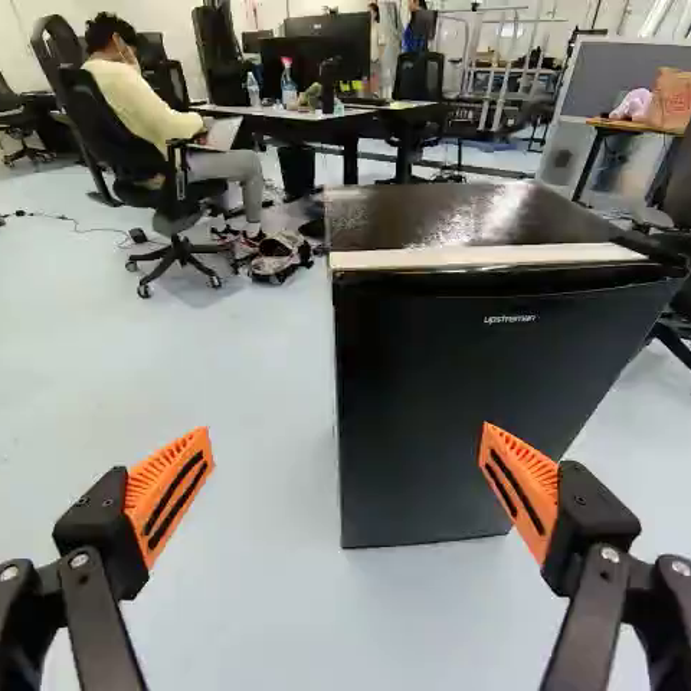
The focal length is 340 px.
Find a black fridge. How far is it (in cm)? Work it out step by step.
Pixel: (484, 389)
Opposite edges: (335, 367), (636, 353)
Apparent size = sqrt((636 - 335)**2 + (367 - 353)**2) = 301 px
True size ~ 46.5 cm
Depth = focal length * true size / apparent size = 340 * 46.5 / 301 = 52.5 cm
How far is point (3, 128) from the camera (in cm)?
445.3
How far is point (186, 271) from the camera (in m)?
2.162
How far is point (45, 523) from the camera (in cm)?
96.4
